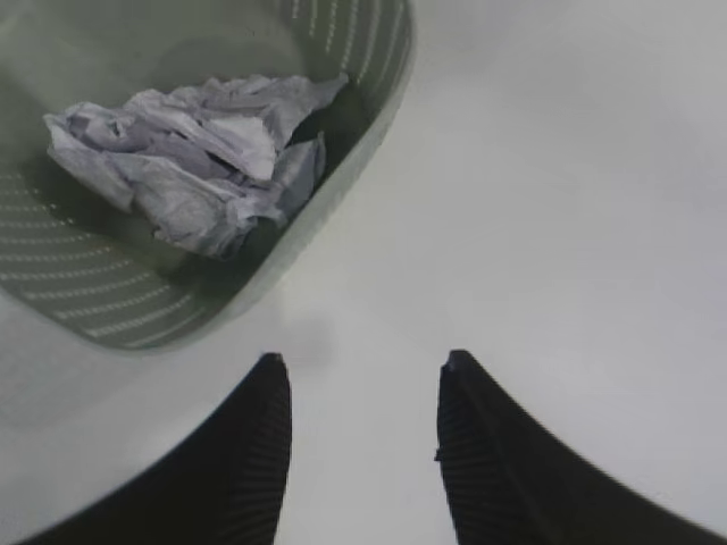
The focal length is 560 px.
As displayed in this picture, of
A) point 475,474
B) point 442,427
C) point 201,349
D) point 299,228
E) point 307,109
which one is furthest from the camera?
point 201,349

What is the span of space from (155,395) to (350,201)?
12.4cm

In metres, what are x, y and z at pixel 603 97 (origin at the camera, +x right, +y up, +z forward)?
(0.107, 0.070, 0.254)

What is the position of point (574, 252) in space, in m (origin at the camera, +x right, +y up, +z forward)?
(0.093, -0.001, 0.250)

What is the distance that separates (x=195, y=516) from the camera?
0.209 ft

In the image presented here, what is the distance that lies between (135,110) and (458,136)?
5.48 inches

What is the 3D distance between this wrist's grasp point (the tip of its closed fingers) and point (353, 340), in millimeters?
131

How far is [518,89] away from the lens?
256mm

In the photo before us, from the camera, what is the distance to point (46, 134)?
0.263m

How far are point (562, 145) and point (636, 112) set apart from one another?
0.118 ft

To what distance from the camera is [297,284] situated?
9.99 inches

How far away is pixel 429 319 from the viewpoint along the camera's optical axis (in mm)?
251

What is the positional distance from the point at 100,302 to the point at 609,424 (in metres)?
0.214

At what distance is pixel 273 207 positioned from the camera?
0.214m

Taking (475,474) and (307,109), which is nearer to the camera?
(475,474)

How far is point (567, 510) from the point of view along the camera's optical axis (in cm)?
6.4

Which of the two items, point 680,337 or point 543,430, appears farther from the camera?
point 680,337

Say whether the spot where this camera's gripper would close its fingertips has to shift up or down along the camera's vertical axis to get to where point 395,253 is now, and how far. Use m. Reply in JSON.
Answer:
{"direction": "up", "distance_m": 0.024}

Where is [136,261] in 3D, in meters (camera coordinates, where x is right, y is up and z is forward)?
(-0.103, -0.005, 0.252)

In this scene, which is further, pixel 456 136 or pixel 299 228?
pixel 456 136

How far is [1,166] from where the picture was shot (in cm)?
25.2

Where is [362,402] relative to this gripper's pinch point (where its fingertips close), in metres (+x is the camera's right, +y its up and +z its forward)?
(0.000, -0.042, 0.128)

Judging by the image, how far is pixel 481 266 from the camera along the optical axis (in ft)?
0.825

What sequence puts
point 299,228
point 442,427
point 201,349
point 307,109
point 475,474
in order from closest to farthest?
point 475,474 → point 442,427 → point 299,228 → point 307,109 → point 201,349

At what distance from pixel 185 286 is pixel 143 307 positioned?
0.115 feet

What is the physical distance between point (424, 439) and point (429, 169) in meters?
0.121

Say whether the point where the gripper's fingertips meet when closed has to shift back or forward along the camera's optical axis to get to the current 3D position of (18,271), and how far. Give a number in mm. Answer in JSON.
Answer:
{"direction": "forward", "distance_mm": 66}
